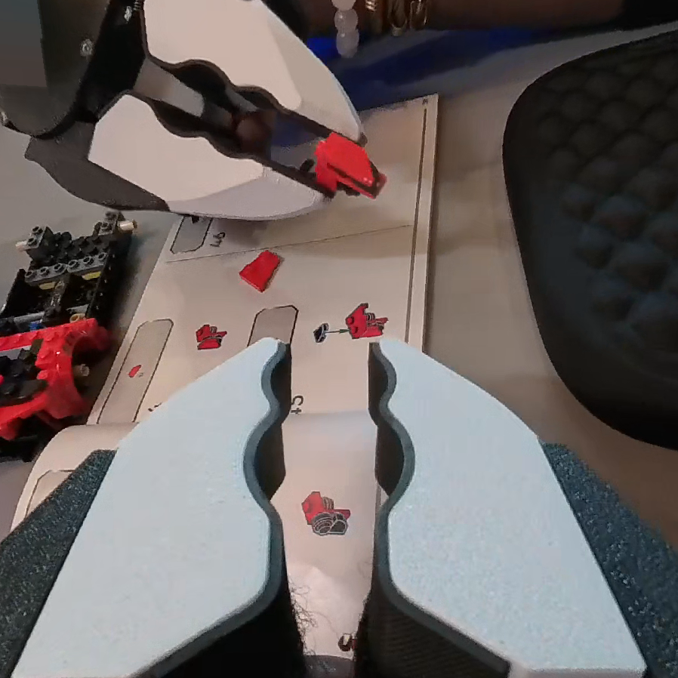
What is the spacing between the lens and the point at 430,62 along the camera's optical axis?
33.1 centimetres

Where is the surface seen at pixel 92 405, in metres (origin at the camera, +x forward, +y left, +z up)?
(0.238, 0.098, -0.028)

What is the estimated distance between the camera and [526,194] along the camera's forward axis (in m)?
0.220

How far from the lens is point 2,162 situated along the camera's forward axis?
415 mm

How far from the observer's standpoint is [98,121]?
21.7 centimetres

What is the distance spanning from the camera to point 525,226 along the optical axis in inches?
8.40

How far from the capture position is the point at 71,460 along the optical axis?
198 millimetres

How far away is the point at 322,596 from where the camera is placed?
153 mm

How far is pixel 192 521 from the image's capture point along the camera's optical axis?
0.080 meters

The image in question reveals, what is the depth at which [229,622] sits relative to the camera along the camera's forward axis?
0.217 ft
